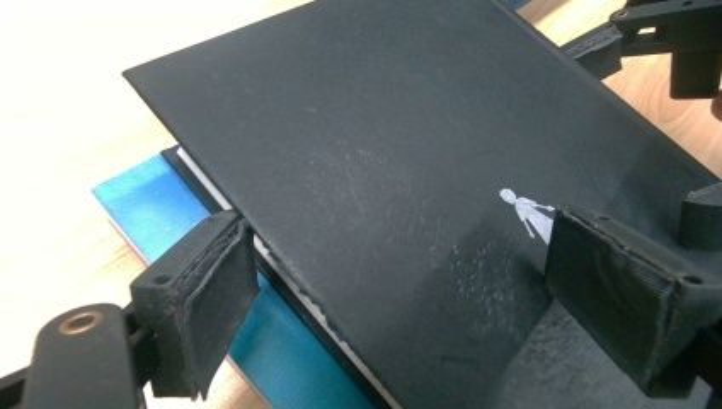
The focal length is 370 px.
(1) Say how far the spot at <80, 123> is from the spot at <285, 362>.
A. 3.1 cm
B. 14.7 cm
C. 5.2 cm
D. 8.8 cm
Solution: B
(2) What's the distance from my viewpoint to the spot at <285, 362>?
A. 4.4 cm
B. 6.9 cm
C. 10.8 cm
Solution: C
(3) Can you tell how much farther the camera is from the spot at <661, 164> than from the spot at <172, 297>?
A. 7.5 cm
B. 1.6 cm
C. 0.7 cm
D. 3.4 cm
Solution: A
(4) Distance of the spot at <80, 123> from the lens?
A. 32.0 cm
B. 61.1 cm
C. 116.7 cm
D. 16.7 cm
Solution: D
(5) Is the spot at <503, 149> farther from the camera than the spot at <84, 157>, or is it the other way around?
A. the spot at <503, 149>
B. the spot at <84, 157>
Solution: B
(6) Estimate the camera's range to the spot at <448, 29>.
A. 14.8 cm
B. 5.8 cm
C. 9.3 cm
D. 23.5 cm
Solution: A
